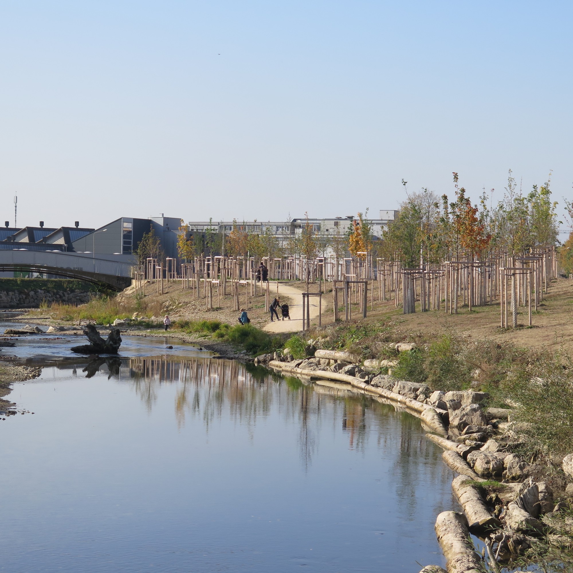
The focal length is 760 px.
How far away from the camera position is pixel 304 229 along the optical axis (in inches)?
2933

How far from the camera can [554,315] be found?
26281 mm

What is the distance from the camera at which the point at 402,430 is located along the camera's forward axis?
1914 centimetres

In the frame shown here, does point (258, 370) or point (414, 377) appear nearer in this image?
point (414, 377)

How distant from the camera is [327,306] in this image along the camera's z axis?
4334 cm

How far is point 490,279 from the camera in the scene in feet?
119

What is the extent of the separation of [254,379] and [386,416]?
8.92 metres

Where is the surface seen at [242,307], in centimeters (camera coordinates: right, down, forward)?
(-281, 133, 4888)

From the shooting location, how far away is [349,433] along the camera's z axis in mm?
19016

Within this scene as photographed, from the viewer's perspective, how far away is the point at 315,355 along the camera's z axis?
3169cm

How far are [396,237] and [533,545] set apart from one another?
36.1 metres

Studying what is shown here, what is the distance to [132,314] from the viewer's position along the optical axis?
56844 mm

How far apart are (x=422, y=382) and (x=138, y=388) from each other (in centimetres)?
984

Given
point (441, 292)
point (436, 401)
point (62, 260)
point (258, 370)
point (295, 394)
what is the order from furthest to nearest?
point (62, 260)
point (441, 292)
point (258, 370)
point (295, 394)
point (436, 401)

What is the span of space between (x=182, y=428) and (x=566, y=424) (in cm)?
1004

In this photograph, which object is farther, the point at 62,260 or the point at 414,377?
the point at 62,260

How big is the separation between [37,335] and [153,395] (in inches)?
896

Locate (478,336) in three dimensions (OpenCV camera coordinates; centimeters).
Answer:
(625, 164, 2491)

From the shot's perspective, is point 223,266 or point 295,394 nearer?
point 295,394

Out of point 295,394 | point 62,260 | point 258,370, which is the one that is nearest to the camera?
point 295,394

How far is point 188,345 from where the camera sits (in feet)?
135

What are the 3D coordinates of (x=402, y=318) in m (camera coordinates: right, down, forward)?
(4.83, 1.34, 31.70)

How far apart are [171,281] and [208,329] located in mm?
24572
